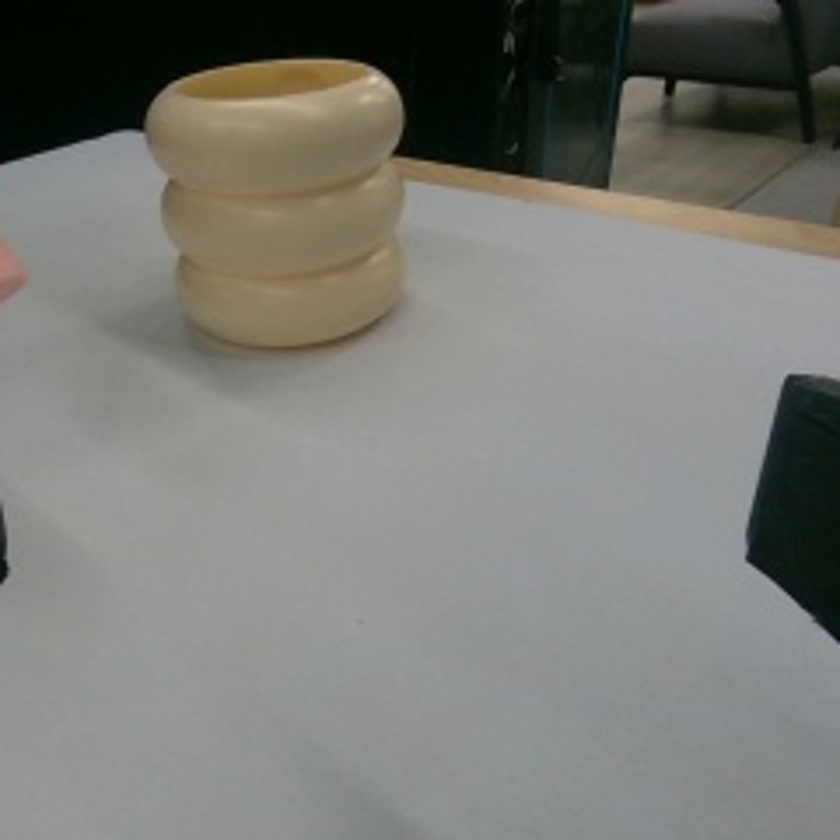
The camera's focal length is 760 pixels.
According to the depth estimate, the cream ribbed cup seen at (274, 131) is 26.7 centimeters from the camera.
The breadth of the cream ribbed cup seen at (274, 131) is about 9.5 centimeters.
